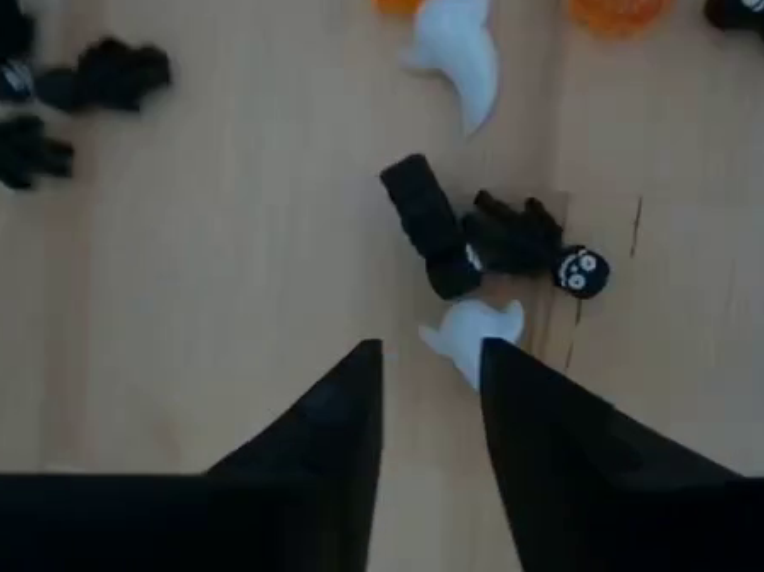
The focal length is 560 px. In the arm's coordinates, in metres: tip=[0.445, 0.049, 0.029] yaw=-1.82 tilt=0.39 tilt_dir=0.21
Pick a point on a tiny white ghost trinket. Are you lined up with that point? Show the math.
Tiny white ghost trinket: pixel (468, 332)
Where the gripper would land: (437, 341)
Gap right in the picture ~ 0.008 m
Gap up in the picture ~ 0.003 m
Picture right, in the arm's axes = (cos(yaw), sin(yaw)) = (cos(-1.82), sin(-1.82)) = (-0.247, -0.969)
Picture up, in the arm's axes = (-sin(yaw), cos(yaw)) = (0.969, -0.247)
Move = gap right * picture right + gap up * picture up = 0.008 * (-0.247, -0.969) + 0.003 * (0.969, -0.247) = (0.001, -0.008) m
Target = tip + move = (0.445, 0.049) + (0.001, -0.008) = (0.446, 0.041) m
Length of the move = sqrt(0.001**2 + (-0.008)**2) = 0.008 m
Lined up (within 0.02 m)? 0.008 < 0.02, so yes
